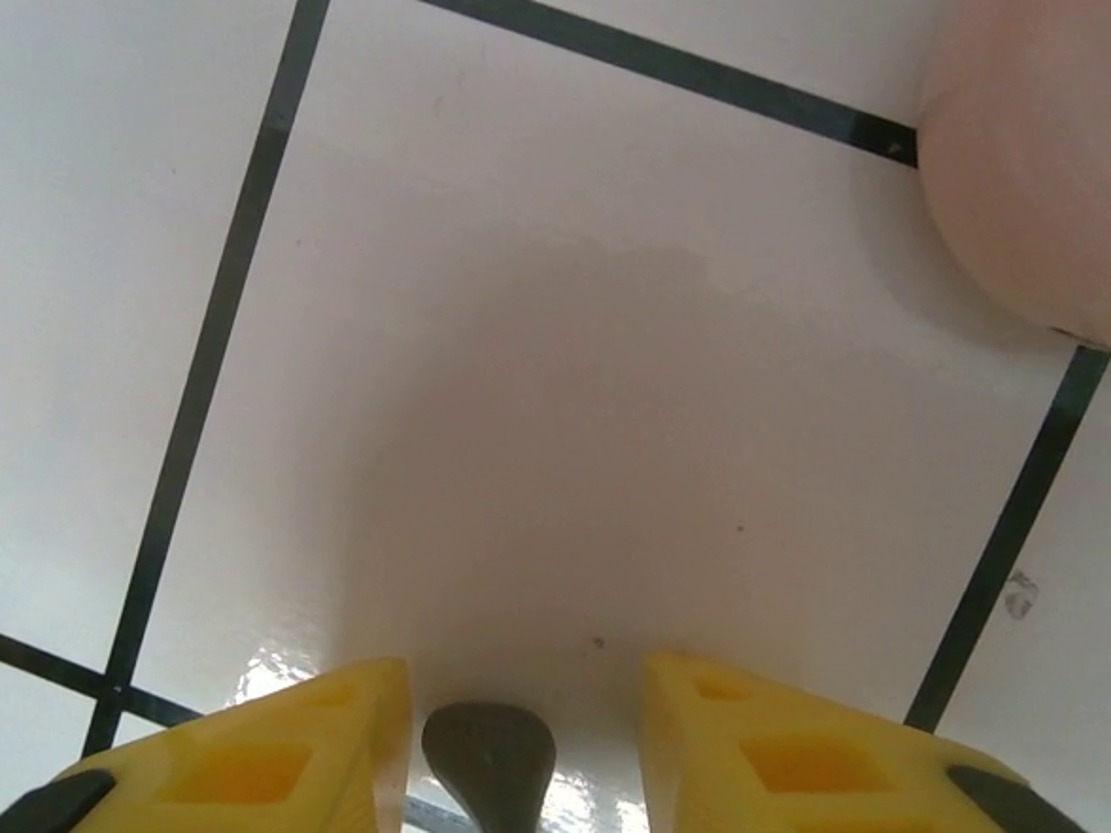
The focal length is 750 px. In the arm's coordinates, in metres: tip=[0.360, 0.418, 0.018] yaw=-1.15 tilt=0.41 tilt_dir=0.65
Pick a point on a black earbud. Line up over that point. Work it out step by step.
Black earbud: at (488, 765)
Where the gripper would land: (524, 685)
Gap right in the picture ≈ -0.003 m
Gap up in the picture ≈ -0.007 m
Picture right, in the arm's axes = (cos(yaw), sin(yaw)) = (cos(-1.15), sin(-1.15)) = (0.408, -0.913)
Picture up, in the arm's axes = (-sin(yaw), cos(yaw)) = (0.913, 0.408)
Move = gap right * picture right + gap up * picture up = -0.003 * (0.408, -0.913) + (-0.007) * (0.913, 0.408) = (-0.008, 0.000) m
Target = tip + move = (0.360, 0.418) + (-0.008, 0.000) = (0.352, 0.418) m
Length of the move = sqrt((-0.008)^2 + 0.000^2) = 0.008 m
Already lined up (within 0.02 m)? 0.008 < 0.02, so yes
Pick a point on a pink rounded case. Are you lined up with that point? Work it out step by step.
Pink rounded case: at (1036, 146)
Where the gripper would land: (524, 685)
Gap right in the picture ≈ 0.051 m
Gap up in the picture ≈ 0.059 m
Picture right, in the arm's axes = (cos(yaw), sin(yaw)) = (cos(-1.15), sin(-1.15)) = (0.408, -0.913)
Picture up, in the arm's axes = (-sin(yaw), cos(yaw)) = (0.913, 0.408)
Move = gap right * picture right + gap up * picture up = 0.051 * (0.408, -0.913) + 0.059 * (0.913, 0.408) = (0.075, -0.022) m
Target = tip + move = (0.360, 0.418) + (0.075, -0.022) = (0.435, 0.396) m
Length of the move = sqrt(0.075^2 + (-0.022)^2) = 0.078 m
Lined up (within 0.02 m)? 0.078 >= 0.02, so no
